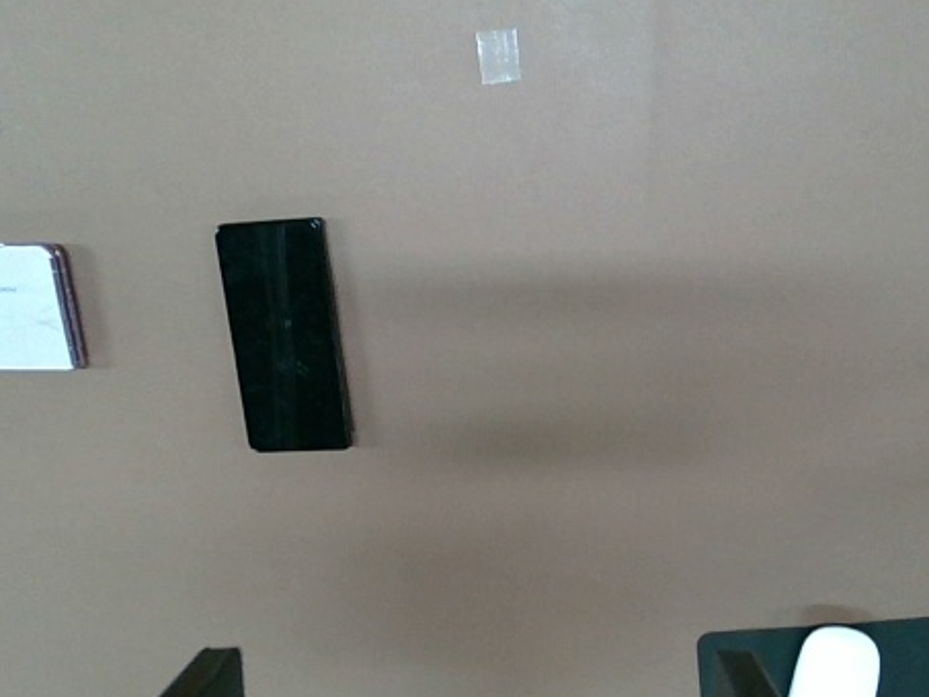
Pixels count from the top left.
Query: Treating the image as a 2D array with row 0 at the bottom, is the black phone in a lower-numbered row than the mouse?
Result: no
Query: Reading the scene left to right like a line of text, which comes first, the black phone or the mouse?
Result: the black phone
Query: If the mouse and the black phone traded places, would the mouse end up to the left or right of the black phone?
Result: left
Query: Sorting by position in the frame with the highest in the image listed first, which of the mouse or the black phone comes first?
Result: the black phone
